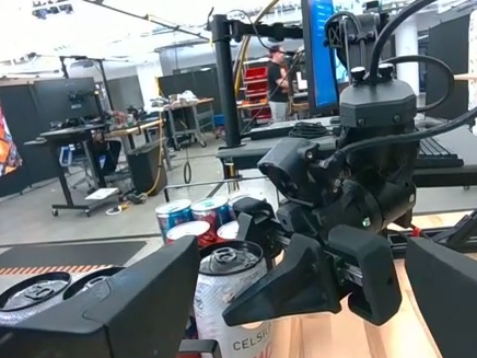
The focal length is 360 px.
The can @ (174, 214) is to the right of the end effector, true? no
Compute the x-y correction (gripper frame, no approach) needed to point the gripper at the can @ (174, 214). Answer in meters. Shift 0.147 meters left and 0.147 meters down.
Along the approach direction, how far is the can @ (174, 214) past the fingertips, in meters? Close to 0.359 meters.
